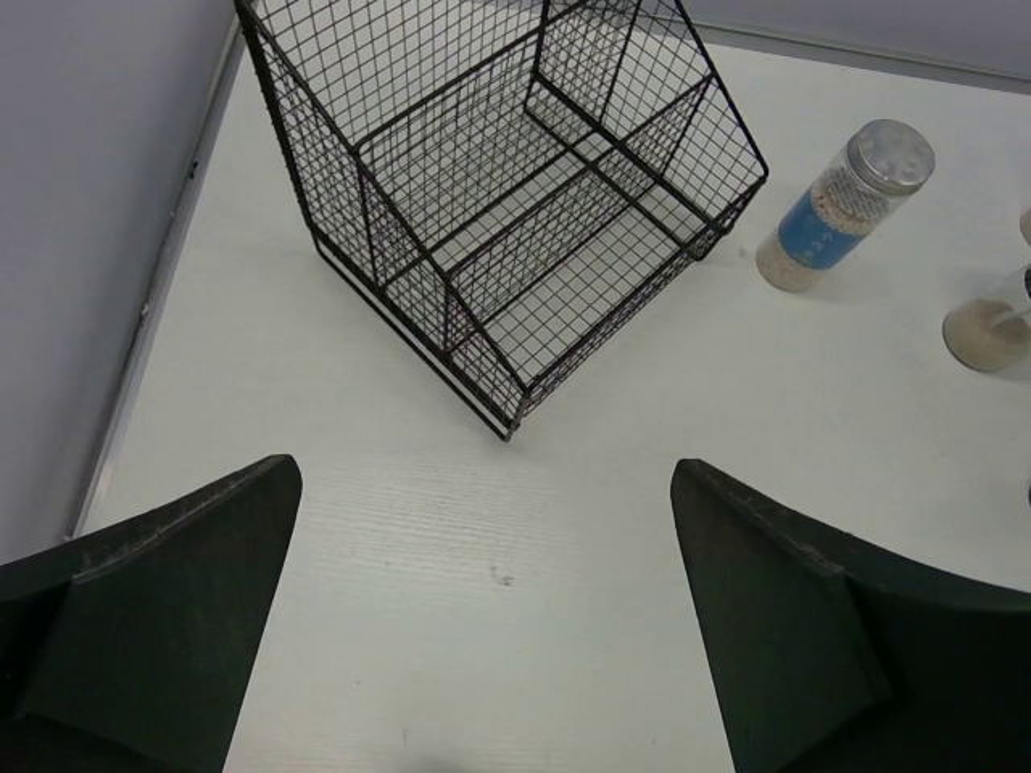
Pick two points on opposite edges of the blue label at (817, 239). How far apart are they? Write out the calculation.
True size ~ 5.3 cm
Opposite edges: (788, 214), (840, 258)
Size in pixels = sqrt((840 - 788)**2 + (258 - 214)**2) = 68 px
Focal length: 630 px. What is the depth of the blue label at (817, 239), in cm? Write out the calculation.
Depth = focal length * true size / size in pixels = 630 * 5.3 / 68 = 49.1 cm
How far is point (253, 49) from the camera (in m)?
0.313
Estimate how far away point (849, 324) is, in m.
0.547
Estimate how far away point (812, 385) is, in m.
0.522
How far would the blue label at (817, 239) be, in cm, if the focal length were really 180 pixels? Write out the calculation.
Depth = focal length * true size / size in pixels = 180 * 5.3 / 68 = 14.0 cm
